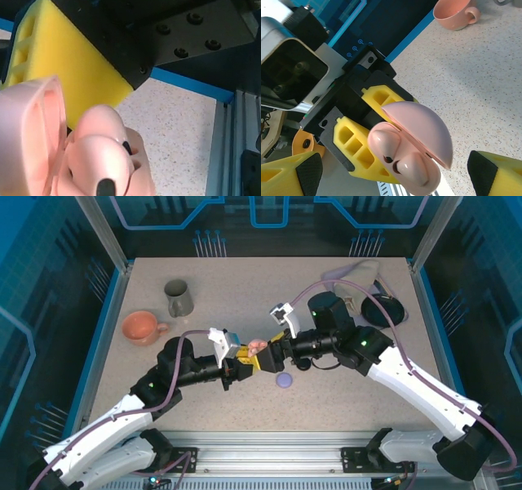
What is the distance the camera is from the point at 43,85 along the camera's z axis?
7.3 centimetres

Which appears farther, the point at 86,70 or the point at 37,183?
the point at 86,70

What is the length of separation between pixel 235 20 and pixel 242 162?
46.4 centimetres

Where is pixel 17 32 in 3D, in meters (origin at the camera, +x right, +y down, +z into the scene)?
(-0.045, -0.026, 0.128)

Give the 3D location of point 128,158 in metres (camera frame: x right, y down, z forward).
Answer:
(-0.001, 0.011, 0.062)

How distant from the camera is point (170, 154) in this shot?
533mm

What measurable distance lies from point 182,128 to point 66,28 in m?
0.490

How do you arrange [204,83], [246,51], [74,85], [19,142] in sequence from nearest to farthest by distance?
[19,142] → [74,85] → [246,51] → [204,83]

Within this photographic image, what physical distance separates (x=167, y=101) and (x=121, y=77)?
1.695 ft

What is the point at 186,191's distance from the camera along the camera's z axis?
18.63 inches

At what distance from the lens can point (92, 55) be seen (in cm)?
13.5

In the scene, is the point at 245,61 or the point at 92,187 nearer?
the point at 92,187

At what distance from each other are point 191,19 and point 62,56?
0.179 ft

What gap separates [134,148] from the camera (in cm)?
7.7

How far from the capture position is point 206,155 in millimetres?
546

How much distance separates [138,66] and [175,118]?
1.538 feet

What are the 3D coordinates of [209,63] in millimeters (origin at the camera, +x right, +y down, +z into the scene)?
(171, -75, 742)

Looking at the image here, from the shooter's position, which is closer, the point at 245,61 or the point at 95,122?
the point at 95,122

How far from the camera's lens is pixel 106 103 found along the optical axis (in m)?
0.137

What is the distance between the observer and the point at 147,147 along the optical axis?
0.534 metres

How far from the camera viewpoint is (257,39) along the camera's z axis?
0.687 metres

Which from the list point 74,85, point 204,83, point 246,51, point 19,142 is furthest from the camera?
point 204,83

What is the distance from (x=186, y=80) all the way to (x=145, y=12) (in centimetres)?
63.2
